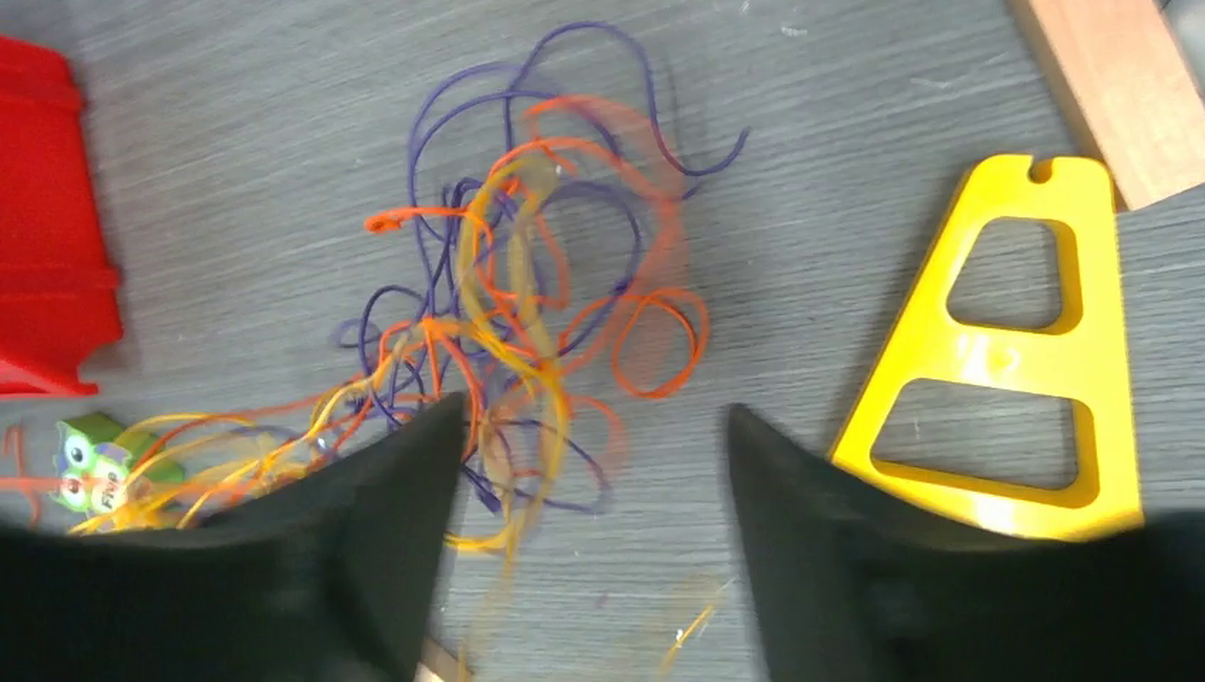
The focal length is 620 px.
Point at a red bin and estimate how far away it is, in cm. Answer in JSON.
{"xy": [60, 320], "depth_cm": 29.1}
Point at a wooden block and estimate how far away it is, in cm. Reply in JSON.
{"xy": [1106, 49], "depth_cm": 17.1}
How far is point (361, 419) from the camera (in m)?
0.284
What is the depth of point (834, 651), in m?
0.078
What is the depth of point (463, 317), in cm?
26.0
